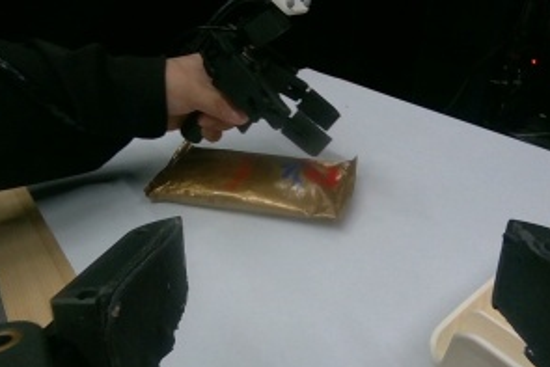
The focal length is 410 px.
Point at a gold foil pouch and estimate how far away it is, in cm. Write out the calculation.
Location: (230, 179)
Opposite edges: (156, 174), (351, 190)
Apparent span = sqrt((351 - 156)**2 + (190 - 174)**2) = 196 px
Real span ~ 19.7 cm
Depth = focal length * real span / apparent span = 410 * 19.7 / 196 = 41.2 cm
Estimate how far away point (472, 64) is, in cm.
145.5
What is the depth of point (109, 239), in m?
0.358
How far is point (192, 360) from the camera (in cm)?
25.8
